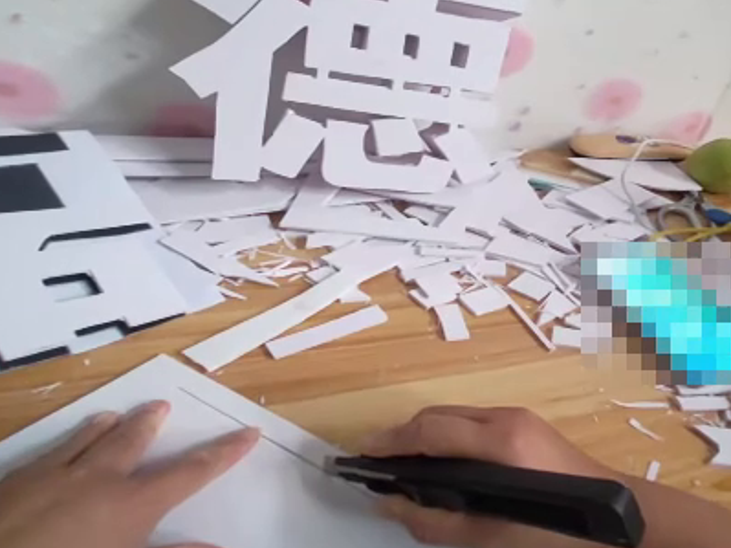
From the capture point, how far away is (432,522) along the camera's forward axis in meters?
0.271

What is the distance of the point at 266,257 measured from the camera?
0.495 meters

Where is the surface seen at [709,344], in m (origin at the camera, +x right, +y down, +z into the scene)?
(0.247, 0.070, 0.383)

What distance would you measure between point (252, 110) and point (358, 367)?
287 millimetres

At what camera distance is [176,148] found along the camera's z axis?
1.895 feet

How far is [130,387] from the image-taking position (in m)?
0.395

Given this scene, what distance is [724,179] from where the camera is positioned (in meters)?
0.560

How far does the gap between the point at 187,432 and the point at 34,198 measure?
29.1 cm

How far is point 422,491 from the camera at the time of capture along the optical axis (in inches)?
10.60

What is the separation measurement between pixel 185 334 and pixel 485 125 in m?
0.337

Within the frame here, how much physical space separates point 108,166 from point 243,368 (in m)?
0.286

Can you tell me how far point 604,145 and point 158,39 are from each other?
0.482 m

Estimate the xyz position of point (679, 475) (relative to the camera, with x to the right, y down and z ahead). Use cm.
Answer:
(17.9, 15.2, 32.1)

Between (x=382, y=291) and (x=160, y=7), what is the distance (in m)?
0.381

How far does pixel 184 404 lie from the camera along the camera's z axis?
375mm

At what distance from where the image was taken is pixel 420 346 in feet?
1.348

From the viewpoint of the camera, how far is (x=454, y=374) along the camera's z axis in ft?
1.283

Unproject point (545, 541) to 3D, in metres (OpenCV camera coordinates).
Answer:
(0.078, 0.147, 0.256)
